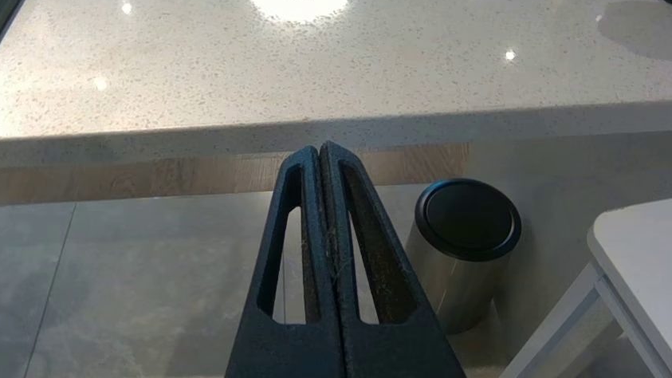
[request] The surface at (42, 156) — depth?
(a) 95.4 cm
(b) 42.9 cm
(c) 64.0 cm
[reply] b
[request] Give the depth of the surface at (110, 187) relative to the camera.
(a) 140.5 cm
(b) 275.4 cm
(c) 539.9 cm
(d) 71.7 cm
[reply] a
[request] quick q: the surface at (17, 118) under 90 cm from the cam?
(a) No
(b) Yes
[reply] b
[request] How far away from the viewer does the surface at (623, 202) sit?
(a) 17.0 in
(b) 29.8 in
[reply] b
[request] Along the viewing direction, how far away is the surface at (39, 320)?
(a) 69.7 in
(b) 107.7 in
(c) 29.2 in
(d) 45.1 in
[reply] d
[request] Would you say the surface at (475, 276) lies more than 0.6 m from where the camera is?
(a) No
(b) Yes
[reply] b
